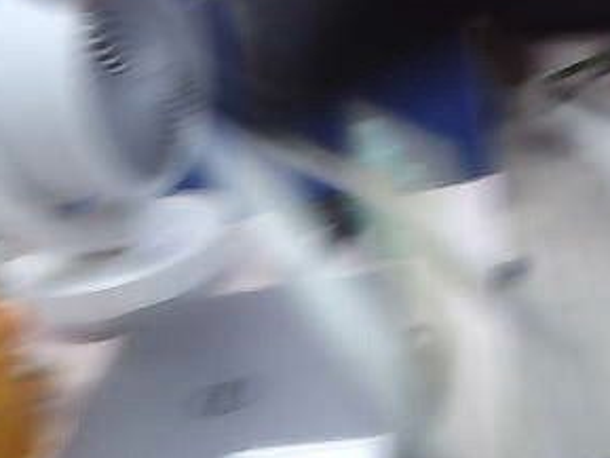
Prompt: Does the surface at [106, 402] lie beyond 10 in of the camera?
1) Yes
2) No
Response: 1

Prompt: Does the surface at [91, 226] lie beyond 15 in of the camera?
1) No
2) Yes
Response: 2

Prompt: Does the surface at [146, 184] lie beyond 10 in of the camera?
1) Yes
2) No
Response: 1

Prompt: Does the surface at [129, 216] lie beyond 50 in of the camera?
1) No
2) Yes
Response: 1

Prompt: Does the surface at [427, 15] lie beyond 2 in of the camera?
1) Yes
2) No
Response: 1

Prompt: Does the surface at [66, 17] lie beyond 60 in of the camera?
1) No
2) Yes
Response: 1

